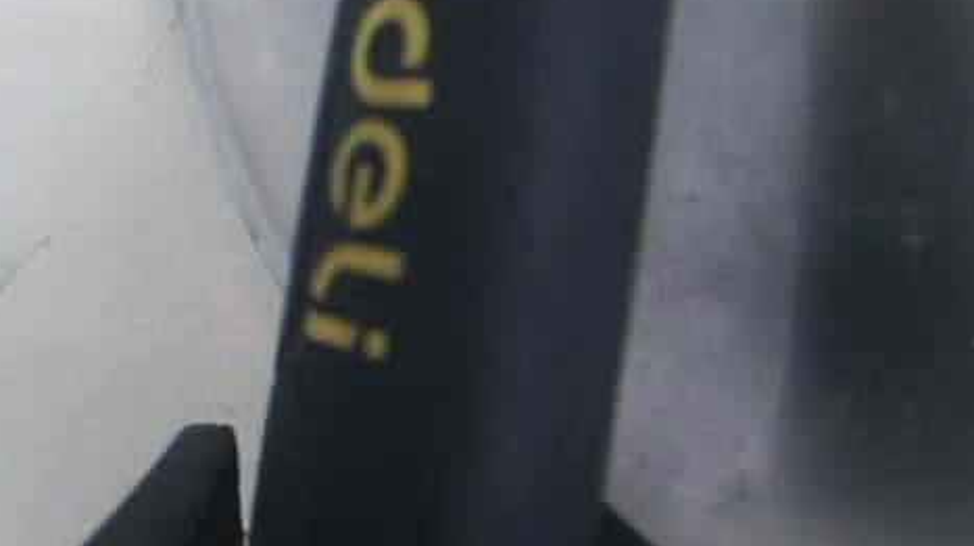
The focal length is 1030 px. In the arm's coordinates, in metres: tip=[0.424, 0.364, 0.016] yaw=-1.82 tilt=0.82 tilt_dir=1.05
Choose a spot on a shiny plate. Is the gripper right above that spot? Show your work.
Shiny plate: at (854, 169)
Where the gripper would land: (540, 426)
Error right in the image: about 0.038 m
Error up in the image: about 0.041 m
Image right, in the arm's axes = (cos(yaw), sin(yaw)) = (cos(-1.82), sin(-1.82)) = (-0.247, -0.969)
Image up, in the arm's axes = (-sin(yaw), cos(yaw)) = (0.969, -0.247)
Move = error right * image right + error up * image up = 0.038 * (-0.247, -0.969) + 0.041 * (0.969, -0.247) = (0.030, -0.047) m
New position = tip + move = (0.424, 0.364) + (0.030, -0.047) = (0.454, 0.317) m
Distance to move = sqrt(0.030^2 + (-0.047)^2) = 0.056 m
Lined up (within 0.02 m)? 0.056 >= 0.02, so no
